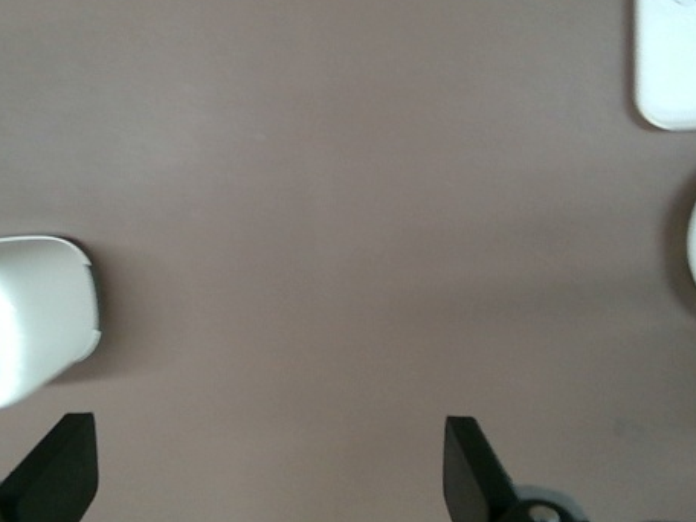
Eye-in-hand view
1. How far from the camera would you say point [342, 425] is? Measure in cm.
63.8
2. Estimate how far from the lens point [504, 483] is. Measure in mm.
122
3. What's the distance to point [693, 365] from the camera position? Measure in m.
0.644
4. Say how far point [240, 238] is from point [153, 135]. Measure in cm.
13.8
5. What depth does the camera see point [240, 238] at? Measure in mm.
605
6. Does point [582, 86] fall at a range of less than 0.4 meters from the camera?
No.
